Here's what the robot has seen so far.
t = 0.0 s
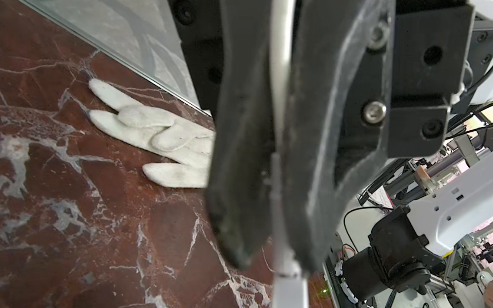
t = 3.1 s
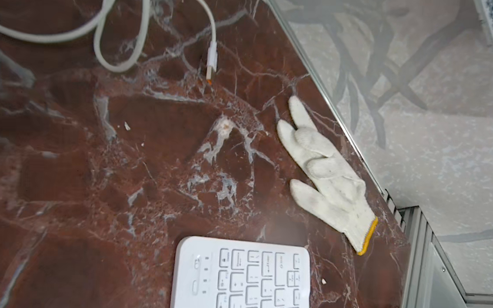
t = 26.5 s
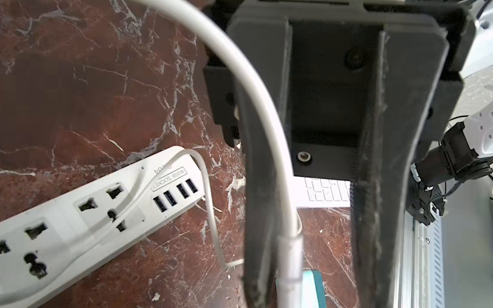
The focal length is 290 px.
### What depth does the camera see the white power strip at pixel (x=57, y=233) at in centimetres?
20.3

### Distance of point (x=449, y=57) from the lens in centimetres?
10.2

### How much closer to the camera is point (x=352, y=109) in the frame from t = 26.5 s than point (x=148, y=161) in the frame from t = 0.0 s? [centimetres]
21.1

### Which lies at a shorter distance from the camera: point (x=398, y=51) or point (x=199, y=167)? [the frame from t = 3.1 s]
point (x=199, y=167)

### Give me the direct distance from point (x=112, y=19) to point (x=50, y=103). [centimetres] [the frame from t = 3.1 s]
8.2

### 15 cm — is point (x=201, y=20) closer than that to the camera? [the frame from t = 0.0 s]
yes

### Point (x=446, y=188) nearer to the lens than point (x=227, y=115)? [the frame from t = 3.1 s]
no

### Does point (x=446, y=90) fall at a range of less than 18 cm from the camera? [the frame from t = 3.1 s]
no

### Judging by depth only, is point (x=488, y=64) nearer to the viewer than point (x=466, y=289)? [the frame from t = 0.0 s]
yes

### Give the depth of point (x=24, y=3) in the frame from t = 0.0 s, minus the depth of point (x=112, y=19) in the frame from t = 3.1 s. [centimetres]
9.4

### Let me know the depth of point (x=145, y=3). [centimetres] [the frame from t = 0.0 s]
44.7

